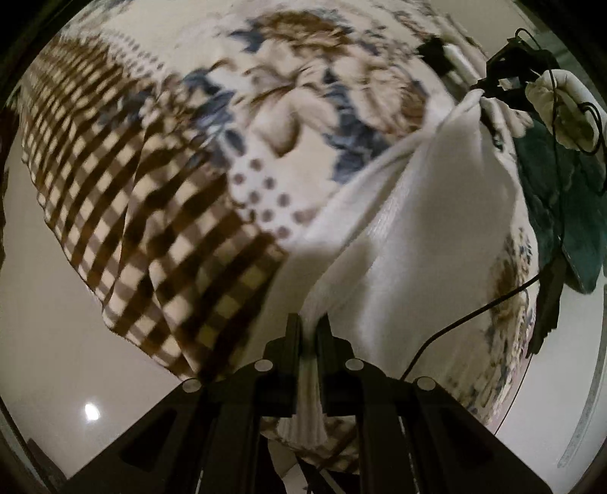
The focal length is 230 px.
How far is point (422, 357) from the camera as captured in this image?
0.210 meters

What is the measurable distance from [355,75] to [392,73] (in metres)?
0.098

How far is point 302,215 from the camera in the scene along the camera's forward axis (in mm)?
189

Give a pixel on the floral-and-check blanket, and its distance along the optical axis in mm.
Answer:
(159, 182), 150 mm

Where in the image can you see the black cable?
(467, 317)

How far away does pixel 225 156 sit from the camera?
17.2cm

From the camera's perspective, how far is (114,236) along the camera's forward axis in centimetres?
14.0

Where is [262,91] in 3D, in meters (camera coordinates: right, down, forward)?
(-0.041, -0.162, 0.180)

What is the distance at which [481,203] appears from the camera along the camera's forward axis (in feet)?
0.814

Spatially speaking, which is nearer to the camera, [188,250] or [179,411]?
[179,411]

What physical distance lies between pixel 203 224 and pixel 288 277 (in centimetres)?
7.7

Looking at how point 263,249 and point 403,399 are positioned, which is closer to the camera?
point 403,399

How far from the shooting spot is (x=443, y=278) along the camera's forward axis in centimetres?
22.1

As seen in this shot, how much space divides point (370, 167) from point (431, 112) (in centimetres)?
20.5

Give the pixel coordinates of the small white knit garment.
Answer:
(425, 213)

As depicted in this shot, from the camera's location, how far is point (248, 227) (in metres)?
0.176

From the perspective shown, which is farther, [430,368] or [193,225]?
[430,368]

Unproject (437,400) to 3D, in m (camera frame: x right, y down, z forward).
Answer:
(0.040, 0.042, 0.053)

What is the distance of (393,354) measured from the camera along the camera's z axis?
194 millimetres

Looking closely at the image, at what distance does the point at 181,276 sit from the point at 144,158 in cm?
10.5
